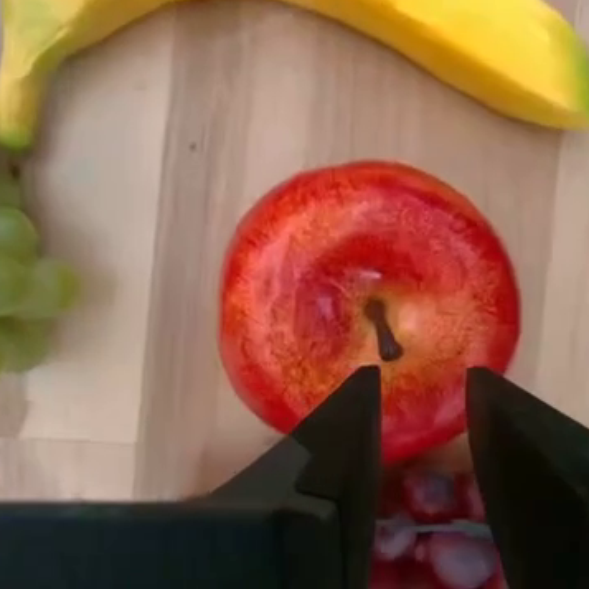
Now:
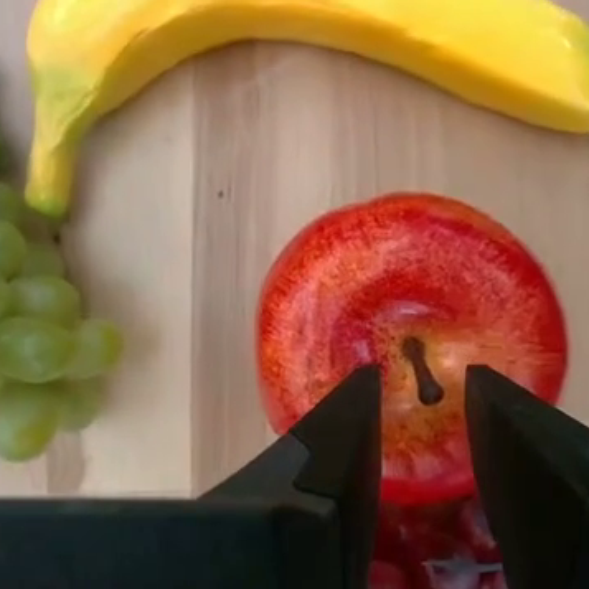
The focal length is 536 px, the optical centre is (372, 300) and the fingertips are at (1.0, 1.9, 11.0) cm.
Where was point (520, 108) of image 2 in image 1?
[496, 95]
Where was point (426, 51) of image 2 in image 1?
[413, 28]
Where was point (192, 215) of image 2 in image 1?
[161, 163]
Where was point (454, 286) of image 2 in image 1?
[421, 252]
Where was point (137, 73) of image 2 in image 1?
[117, 12]
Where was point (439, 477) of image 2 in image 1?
[389, 435]
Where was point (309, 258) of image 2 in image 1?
[282, 212]
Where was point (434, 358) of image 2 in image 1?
[395, 320]
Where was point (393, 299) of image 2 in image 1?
[361, 259]
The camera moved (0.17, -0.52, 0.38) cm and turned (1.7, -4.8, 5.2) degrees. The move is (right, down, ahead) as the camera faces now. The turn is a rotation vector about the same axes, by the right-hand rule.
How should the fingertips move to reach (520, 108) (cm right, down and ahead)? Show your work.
In image 1: (496, 95)
Lens distortion: small
Corrected for the turn = (496, 95) rotated by (-1.7, 4.8, -5.2) degrees = (524, 96)
Parallax in y = 96 − 108 = -12 px
Pixels from centre = 96 − 300 = -204 px
Depth = (focal length × move down − pixels from centre × move ahead) / parallax = (536 × (-0.52) − (-204) × 0.38) / (-12) = (-278.72 − (-77.52)) / (-12) = -201.2 / (-12) = 16.8 cm
Right of the camera = (x − centre x) × depth / focal length = (520 − 372) × 16.8 / 536 = 4.6 cm
Down from the camera = (y − centre y) × depth / focal length = (108 − 300) × 16.8 / 536 = -6.0 cm
From the fingertips = (right, down, depth) − fingertips = (4.6, -6.0, 16.8) − (1.0, 1.9, 11.0) = (3.6, -7.9, 5.8) cm
Between the fingers? no
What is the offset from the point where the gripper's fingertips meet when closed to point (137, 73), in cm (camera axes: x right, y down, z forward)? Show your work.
In image 1: (117, 12)
Lens distortion: small, but the parallax is too slight for a reliable depth
Depth by eye ≈ 16.3 cm
Right of the camera = (x − centre x) × depth / focal length = (137 − 372) × 16.3 / 536 = -7.1 cm
Down from the camera = (y − centre y) × depth / focal length = (73 − 300) × 16.3 / 536 = -6.9 cm
From the fingertips = (right, down, depth) − fingertips = (-7.1, -6.9, 16.3) − (1.0, 1.9, 11.0) = (-8.1, -8.8, 5.3) cm
Between the fingers? no
